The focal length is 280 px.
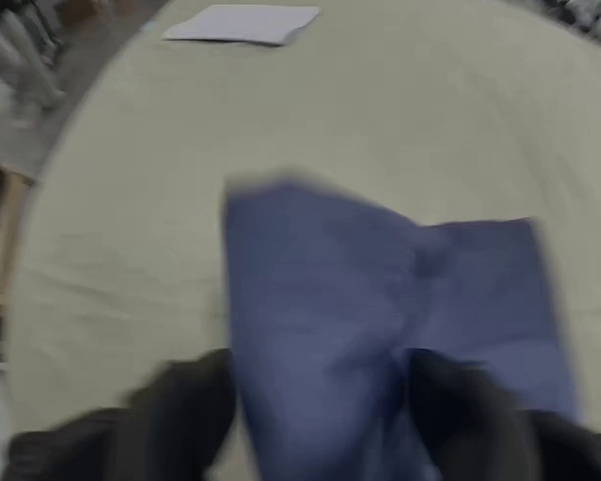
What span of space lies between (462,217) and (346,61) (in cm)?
22.6

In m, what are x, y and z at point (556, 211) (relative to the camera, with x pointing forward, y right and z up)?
(0.191, 0.249, 0.026)

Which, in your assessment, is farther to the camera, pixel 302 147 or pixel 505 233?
pixel 302 147

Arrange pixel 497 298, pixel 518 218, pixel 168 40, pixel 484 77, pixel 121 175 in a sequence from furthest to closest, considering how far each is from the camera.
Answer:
pixel 168 40 → pixel 484 77 → pixel 121 175 → pixel 518 218 → pixel 497 298

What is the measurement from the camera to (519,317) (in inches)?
5.84

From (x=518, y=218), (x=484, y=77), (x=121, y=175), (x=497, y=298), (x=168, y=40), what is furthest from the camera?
(x=168, y=40)

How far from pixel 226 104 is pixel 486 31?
51.1cm

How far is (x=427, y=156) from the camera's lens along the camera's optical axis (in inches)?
8.67

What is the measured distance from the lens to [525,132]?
23.3 cm

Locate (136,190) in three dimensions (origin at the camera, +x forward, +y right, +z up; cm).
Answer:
(22.6, -15.2, 4.4)

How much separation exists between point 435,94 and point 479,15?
43.1 cm

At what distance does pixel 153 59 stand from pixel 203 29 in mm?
90

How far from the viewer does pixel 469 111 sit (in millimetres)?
245

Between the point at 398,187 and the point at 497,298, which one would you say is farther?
the point at 398,187

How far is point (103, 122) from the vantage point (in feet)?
0.89

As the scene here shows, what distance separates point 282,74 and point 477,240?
259 millimetres

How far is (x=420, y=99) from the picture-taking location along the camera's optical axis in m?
0.25

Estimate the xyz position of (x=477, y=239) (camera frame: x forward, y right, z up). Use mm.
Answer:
(174, 129, 0)

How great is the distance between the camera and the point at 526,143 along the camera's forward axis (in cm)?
22.6

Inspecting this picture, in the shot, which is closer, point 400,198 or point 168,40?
point 400,198

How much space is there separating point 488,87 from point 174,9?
2.035ft

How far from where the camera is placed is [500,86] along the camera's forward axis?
26.7cm

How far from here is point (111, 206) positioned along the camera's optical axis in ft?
0.73
